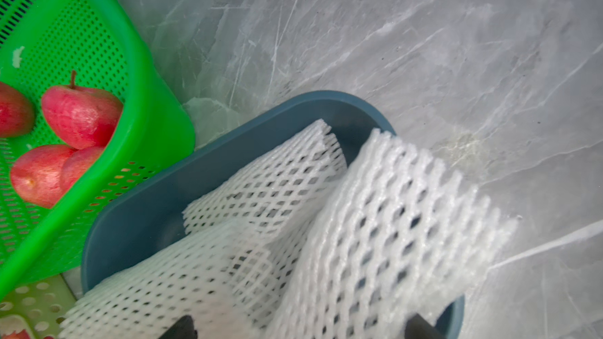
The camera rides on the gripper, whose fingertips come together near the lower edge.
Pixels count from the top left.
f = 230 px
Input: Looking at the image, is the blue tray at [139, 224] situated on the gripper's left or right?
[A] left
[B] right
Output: [A] left
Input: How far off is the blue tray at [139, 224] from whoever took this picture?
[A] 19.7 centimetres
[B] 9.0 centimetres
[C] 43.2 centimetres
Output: [A] 19.7 centimetres
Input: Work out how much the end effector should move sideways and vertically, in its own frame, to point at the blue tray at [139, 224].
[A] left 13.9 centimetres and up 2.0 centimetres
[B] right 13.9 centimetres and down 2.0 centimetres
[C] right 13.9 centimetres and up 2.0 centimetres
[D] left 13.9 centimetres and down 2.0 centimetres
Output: [D] left 13.9 centimetres and down 2.0 centimetres
